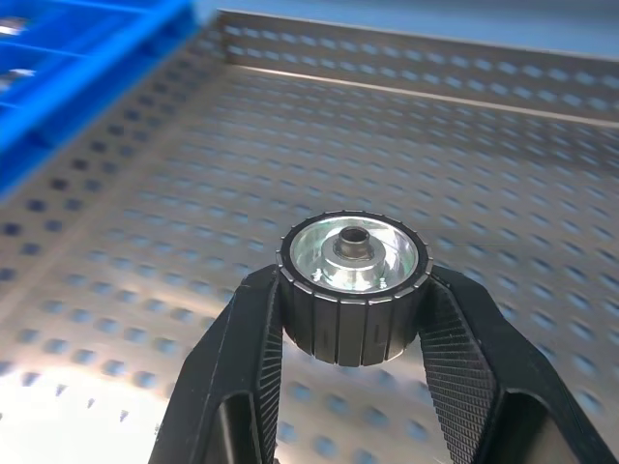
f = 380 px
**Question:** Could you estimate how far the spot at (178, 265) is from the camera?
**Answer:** 196mm

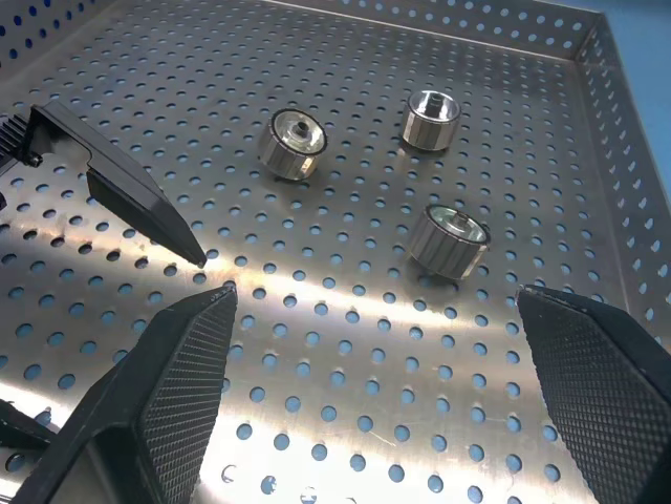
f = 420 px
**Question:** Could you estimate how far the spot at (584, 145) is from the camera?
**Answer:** 309mm

